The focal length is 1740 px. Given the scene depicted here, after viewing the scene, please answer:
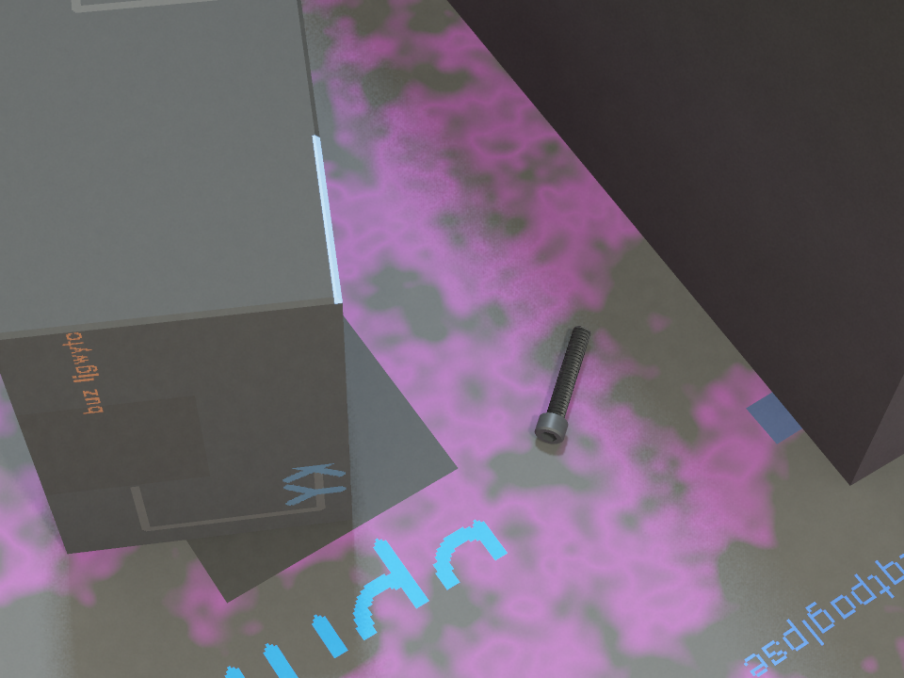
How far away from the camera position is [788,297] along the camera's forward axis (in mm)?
340

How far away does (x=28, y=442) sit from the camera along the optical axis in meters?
0.301

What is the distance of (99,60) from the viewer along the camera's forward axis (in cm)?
30.3

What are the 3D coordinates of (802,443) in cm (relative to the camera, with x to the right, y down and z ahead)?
(7.2, 2.2, 35.8)

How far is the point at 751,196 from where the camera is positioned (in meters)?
0.335

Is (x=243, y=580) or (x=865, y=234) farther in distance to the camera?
(x=243, y=580)

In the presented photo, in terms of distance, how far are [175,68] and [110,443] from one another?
0.066m

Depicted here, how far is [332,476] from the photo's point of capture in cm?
32.8

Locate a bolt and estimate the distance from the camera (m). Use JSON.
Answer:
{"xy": [563, 390], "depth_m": 0.357}

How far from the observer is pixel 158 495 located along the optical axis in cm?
32.4

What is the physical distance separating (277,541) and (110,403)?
0.061m

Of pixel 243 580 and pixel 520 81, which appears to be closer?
pixel 243 580

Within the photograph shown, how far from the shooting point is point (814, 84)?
0.299 metres

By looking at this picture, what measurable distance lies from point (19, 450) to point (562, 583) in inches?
4.42

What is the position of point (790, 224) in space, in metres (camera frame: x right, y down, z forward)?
(0.063, -0.021, 0.327)

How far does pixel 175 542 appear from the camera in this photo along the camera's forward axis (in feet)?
1.122

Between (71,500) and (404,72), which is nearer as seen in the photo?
(71,500)

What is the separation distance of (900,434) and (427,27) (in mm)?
150
